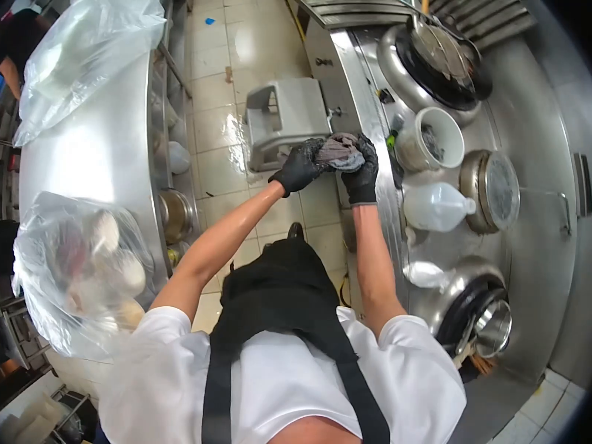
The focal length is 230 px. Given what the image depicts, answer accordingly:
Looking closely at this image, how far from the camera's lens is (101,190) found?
1.603ft

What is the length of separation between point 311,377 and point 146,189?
572 mm

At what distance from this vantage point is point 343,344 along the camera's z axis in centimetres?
27.5

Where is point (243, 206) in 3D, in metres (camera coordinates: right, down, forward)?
(-0.092, -0.028, 0.395)

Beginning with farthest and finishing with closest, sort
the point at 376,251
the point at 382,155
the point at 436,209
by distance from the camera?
the point at 382,155 → the point at 436,209 → the point at 376,251

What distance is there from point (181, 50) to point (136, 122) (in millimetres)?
1267

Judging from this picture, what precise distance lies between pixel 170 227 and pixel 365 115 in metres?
0.808

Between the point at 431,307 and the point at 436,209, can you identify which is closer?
the point at 436,209

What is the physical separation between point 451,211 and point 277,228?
106.0 centimetres

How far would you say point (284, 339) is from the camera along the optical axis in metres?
0.261

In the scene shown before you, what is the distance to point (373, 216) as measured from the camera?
477 mm

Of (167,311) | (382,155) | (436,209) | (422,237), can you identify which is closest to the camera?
(167,311)

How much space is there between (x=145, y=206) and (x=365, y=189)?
548mm

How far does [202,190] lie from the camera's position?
1.381m

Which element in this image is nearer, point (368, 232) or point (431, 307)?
point (368, 232)

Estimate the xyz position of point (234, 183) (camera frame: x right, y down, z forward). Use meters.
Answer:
(-0.435, -0.272, 1.558)

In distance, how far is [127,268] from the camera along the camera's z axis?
0.399 m

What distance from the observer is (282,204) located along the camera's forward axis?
1401mm

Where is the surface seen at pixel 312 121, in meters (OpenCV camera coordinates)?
(0.082, -0.462, 0.976)

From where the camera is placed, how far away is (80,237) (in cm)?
31.1

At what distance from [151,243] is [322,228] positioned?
107.0 cm

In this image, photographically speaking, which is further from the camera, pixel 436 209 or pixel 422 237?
pixel 422 237

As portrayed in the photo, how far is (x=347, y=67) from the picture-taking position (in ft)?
2.159
